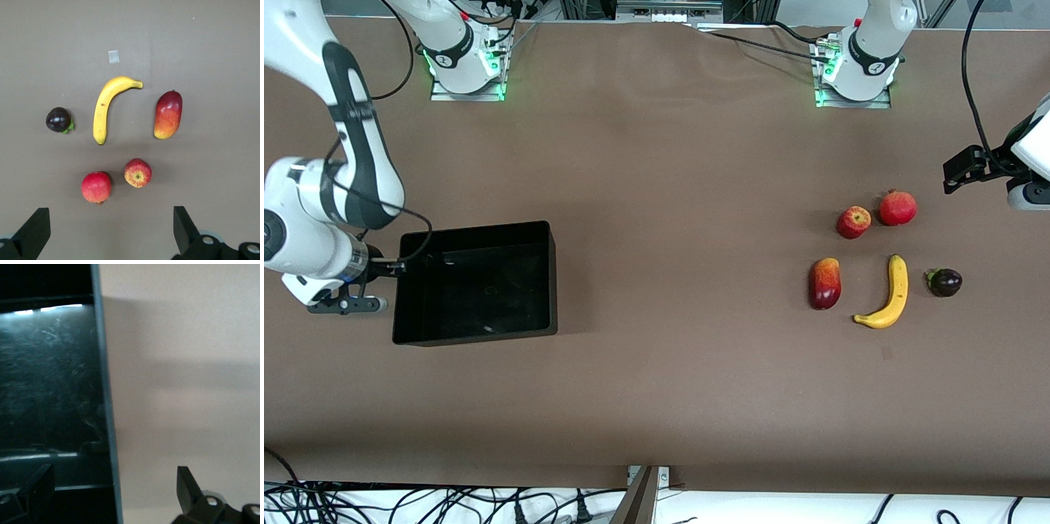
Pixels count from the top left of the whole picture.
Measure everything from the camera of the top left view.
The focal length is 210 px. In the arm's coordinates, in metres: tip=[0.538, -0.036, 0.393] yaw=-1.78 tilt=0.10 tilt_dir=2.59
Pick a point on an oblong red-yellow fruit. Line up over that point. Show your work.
Oblong red-yellow fruit: at (168, 115)
Going straight down, the gripper lands at: (127, 129)
Gap right in the picture ≈ 0.099 m
Gap up in the picture ≈ 0.040 m
Picture right, in the arm's axes = (cos(yaw), sin(yaw)) = (cos(-1.78), sin(-1.78)) = (-0.208, -0.978)
Picture up, in the arm's axes = (-sin(yaw), cos(yaw)) = (0.978, -0.208)
Move = gap right × picture right + gap up × picture up = 0.099 × (-0.208, -0.978) + 0.040 × (0.978, -0.208) = (0.019, -0.105) m
New position = tip + move = (0.538, -0.036) + (0.019, -0.105) = (0.557, -0.141) m
Distance to move = √(0.019² + (-0.105)²) = 0.107 m
Lined up to begin with (within 0.02 m)? 0.107 ≥ 0.02, so no
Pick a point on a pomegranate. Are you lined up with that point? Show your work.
Pomegranate: at (97, 186)
Going straight down, the gripper lands at: (127, 129)
Gap right in the picture ≈ -0.076 m
Gap up in the picture ≈ -0.135 m
Picture right, in the arm's axes = (cos(yaw), sin(yaw)) = (cos(-1.78), sin(-1.78)) = (-0.208, -0.978)
Picture up, in the arm's axes = (-sin(yaw), cos(yaw)) = (0.978, -0.208)
Move = gap right × picture right + gap up × picture up = -0.076 × (-0.208, -0.978) + (-0.135) × (0.978, -0.208) = (-0.116, 0.102) m
New position = tip + move = (0.538, -0.036) + (-0.116, 0.102) = (0.422, 0.066) m
Distance to move = √((-0.116)² + 0.102²) = 0.154 m
Lined up (within 0.02 m)? 0.154 ≥ 0.02, so no
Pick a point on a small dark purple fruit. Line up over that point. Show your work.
Small dark purple fruit: at (58, 119)
Going straight down, the gripper lands at: (127, 129)
Gap right in the picture ≈ -0.163 m
Gap up in the picture ≈ 0.034 m
Picture right, in the arm's axes = (cos(yaw), sin(yaw)) = (cos(-1.78), sin(-1.78)) = (-0.208, -0.978)
Picture up, in the arm's axes = (-sin(yaw), cos(yaw)) = (0.978, -0.208)
Move = gap right × picture right + gap up × picture up = -0.163 × (-0.208, -0.978) + 0.034 × (0.978, -0.208) = (0.067, 0.152) m
New position = tip + move = (0.538, -0.036) + (0.067, 0.152) = (0.605, 0.116) m
Distance to move = √(0.067² + 0.152²) = 0.166 m
Lined up to begin with (within 0.02 m)? 0.166 ≥ 0.02, so no
